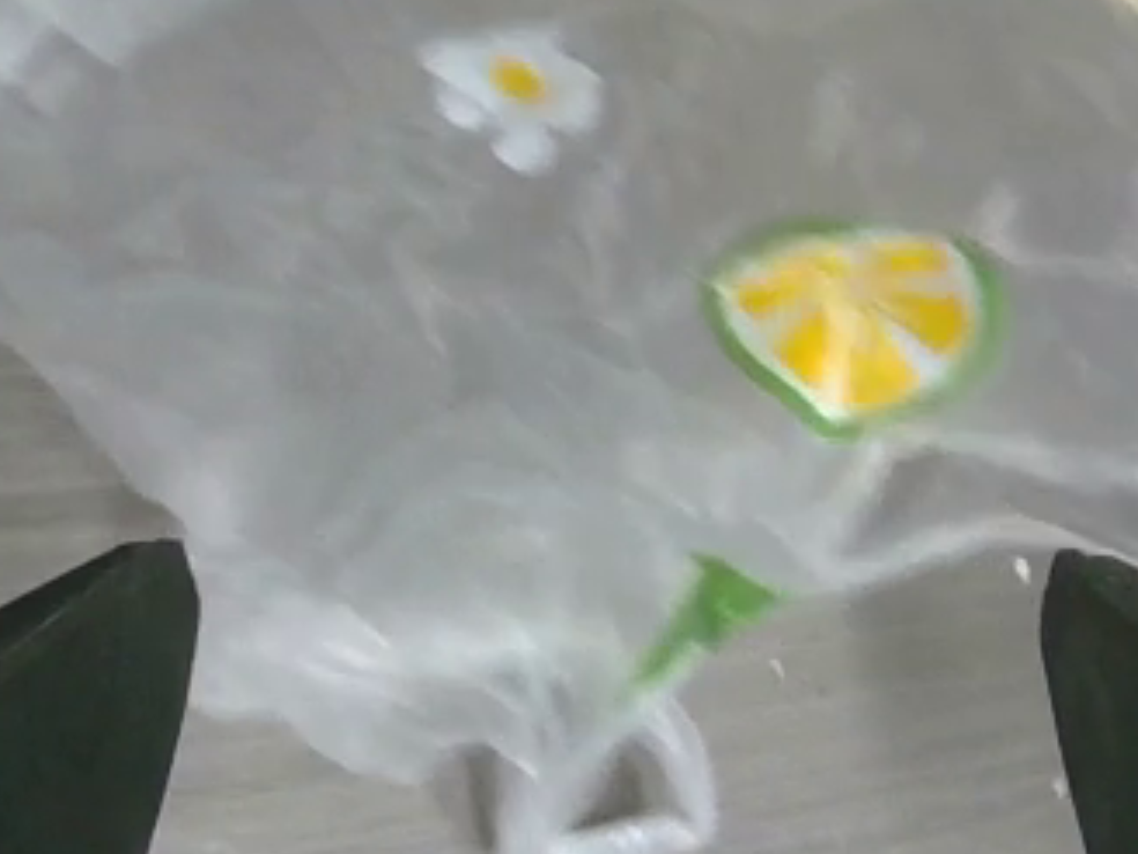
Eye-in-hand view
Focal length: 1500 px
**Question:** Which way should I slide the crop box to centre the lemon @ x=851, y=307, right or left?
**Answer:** right

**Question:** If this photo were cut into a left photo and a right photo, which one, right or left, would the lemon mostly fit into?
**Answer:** right

